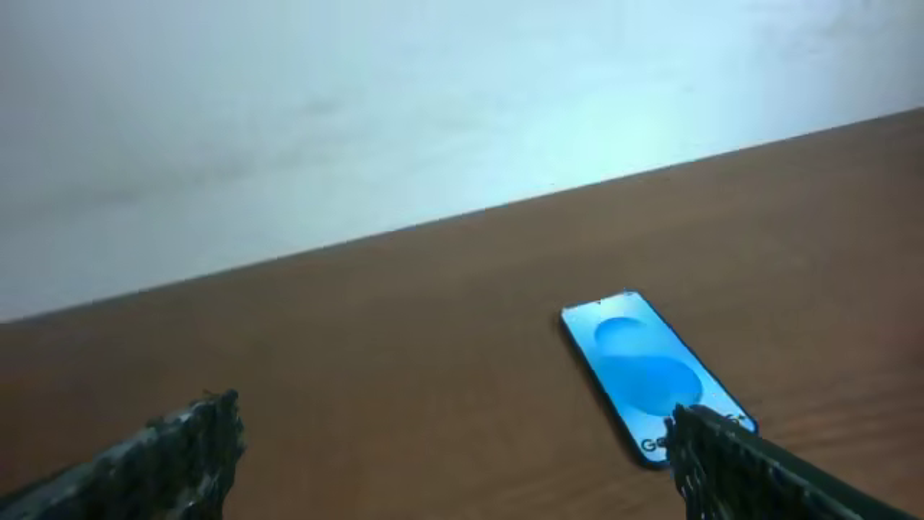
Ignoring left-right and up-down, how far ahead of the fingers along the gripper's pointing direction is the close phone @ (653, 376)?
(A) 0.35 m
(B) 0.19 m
B
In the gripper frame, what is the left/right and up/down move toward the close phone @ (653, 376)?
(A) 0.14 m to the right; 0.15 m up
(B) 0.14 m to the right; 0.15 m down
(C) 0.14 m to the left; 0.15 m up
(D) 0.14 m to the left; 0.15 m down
B
